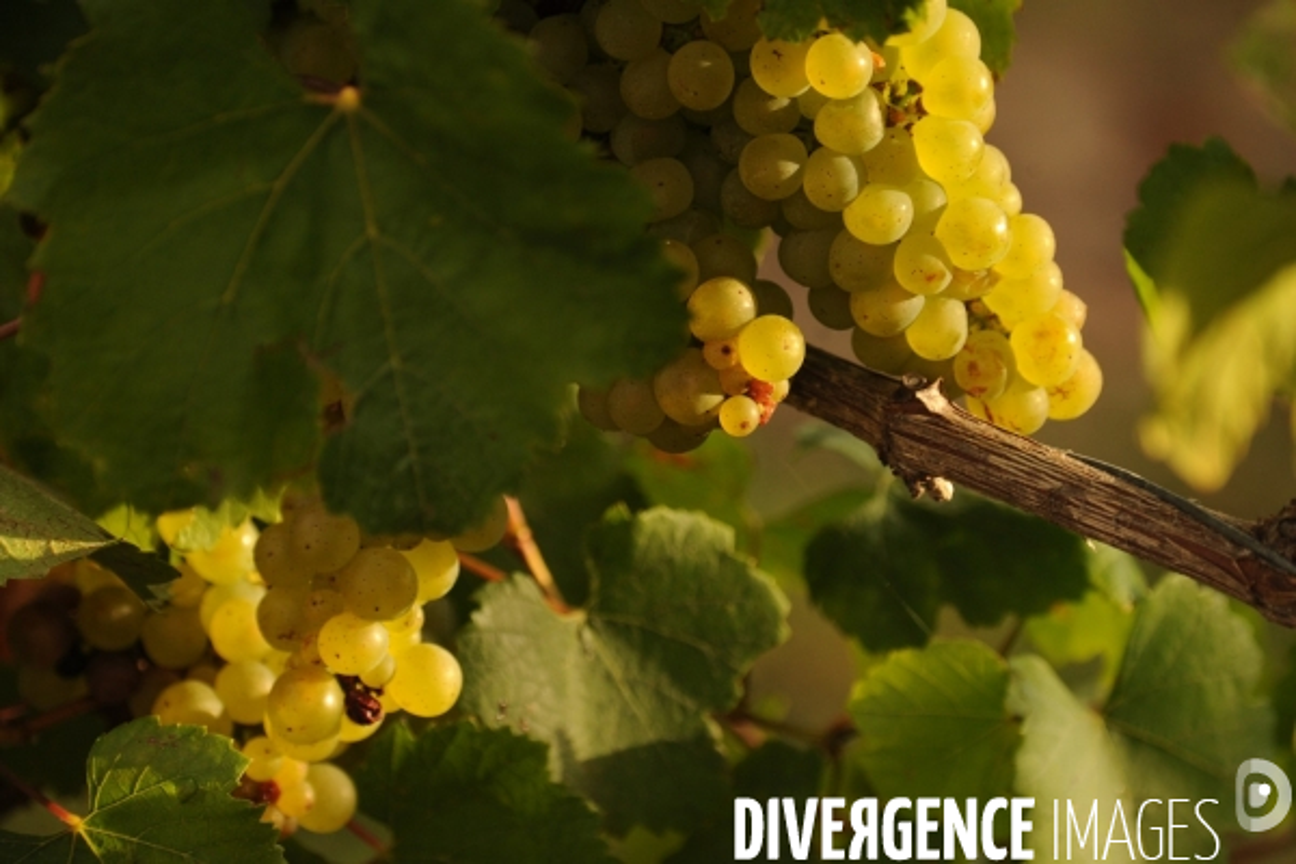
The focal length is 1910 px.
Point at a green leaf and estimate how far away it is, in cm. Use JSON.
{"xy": [627, 666], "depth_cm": 41.1}
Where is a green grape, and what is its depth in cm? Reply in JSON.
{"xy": [975, 234], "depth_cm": 33.8}
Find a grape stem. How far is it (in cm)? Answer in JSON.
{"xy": [532, 554], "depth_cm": 42.0}
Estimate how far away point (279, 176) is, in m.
0.309
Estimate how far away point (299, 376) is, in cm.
31.2
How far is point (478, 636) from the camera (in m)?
0.395
